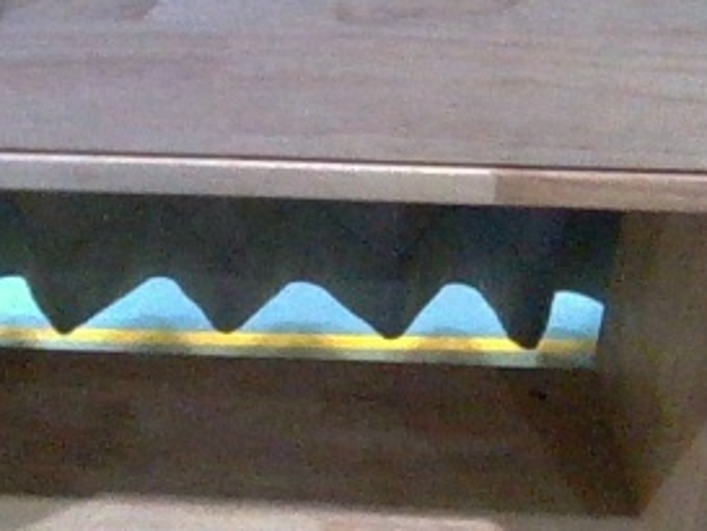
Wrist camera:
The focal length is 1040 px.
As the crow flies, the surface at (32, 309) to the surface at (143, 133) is 21.5 inches.
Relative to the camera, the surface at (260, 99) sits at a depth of 16.7 inches.
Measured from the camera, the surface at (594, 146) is 17.2 inches away.
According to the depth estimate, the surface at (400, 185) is 17.5 inches from the camera.
